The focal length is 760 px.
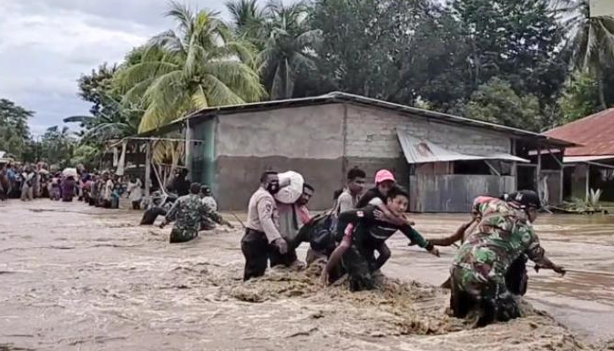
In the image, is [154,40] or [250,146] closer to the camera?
[250,146]

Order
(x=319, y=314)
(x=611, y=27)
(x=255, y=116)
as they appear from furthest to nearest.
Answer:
(x=611, y=27) → (x=255, y=116) → (x=319, y=314)

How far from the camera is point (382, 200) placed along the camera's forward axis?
7703 mm

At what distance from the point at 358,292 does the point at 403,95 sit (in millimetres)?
38234

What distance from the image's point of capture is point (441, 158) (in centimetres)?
2595

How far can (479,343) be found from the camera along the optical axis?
5923mm

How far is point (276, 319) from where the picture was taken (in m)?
7.00

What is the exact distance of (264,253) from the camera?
899 cm

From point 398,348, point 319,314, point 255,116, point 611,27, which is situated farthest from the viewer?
point 611,27

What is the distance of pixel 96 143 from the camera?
3978cm

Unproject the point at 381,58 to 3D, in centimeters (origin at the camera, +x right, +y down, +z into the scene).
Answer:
(424, -665, 4337)

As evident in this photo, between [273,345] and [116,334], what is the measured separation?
1410 millimetres

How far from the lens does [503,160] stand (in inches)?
1056

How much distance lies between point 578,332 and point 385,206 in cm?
215

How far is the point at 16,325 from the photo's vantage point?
6.79 meters

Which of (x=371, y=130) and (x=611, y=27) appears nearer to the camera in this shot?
(x=371, y=130)

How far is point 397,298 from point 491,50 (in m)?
40.8

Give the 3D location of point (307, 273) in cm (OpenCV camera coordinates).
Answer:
(1, 113, 881)

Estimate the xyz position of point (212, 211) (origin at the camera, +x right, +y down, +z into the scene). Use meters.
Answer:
(-1.95, 0.75, 15.75)

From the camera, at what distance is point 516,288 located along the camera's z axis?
22.7 ft

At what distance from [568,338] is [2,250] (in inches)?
403

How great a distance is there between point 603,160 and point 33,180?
24613mm

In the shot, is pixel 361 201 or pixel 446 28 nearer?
pixel 361 201
